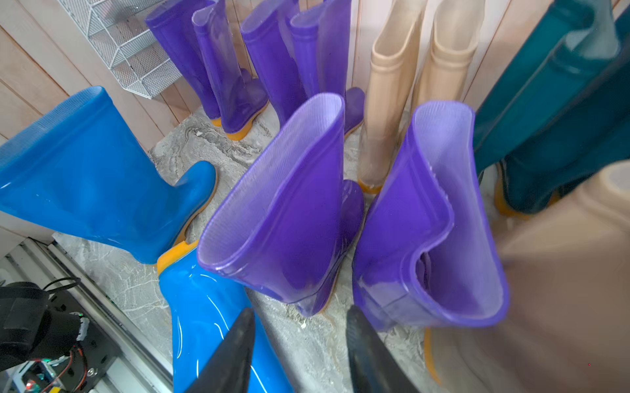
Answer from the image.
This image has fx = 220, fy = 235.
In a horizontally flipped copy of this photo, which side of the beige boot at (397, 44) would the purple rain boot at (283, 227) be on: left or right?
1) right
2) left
1)
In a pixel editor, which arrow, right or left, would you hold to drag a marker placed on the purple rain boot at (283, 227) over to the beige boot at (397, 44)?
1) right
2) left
1)
